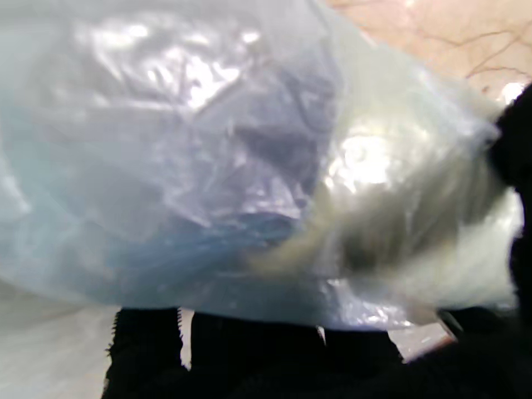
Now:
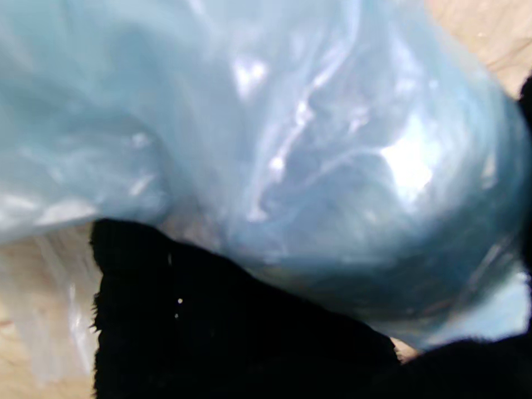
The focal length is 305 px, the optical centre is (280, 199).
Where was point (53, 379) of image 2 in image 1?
out of view
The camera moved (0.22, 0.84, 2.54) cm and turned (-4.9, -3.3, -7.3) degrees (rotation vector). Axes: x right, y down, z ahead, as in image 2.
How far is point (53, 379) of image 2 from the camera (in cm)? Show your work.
Same point in image 1: out of view, so can't triangulate
Depth by eye ≈ 19.0 cm
